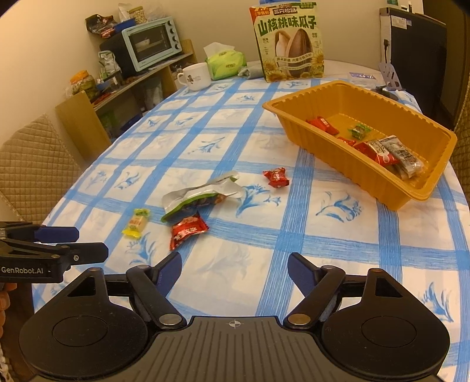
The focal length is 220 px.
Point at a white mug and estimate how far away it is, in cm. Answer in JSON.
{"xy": [196, 75], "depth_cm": 61.8}
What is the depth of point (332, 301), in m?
0.067
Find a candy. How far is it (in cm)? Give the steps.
Location: (193, 224)
Edge pixels: (171, 238), (203, 220)
Size in pixels = √((203 - 171)² + (238 - 220)²) = 37 px
Physical size ≈ 4.4 cm
Distance from the camera = focal length · physical size / size in pixels = 220 · 4.4 / 37 = 26.2 cm
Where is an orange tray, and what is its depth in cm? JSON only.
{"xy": [343, 104], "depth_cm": 38.3}
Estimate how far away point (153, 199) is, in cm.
32.9
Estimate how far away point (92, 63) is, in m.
0.960
